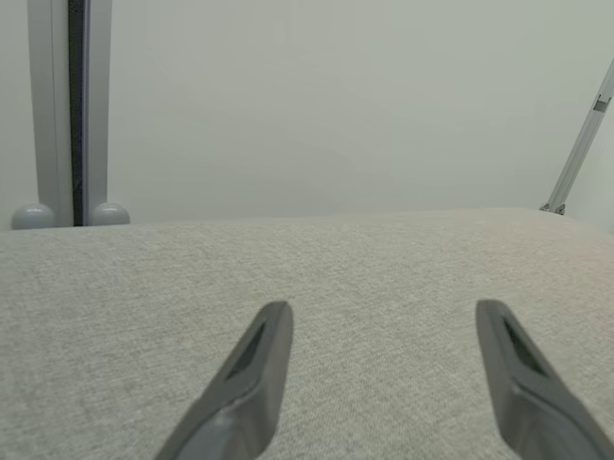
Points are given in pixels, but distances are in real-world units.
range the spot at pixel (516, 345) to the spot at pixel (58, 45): 51.5 cm.
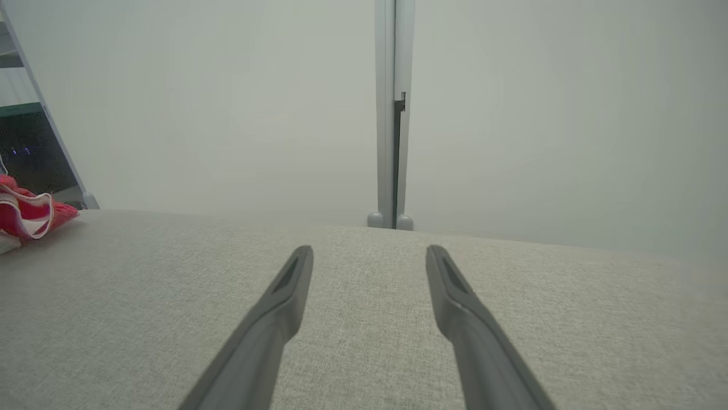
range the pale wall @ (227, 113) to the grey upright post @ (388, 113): 37.4 cm.
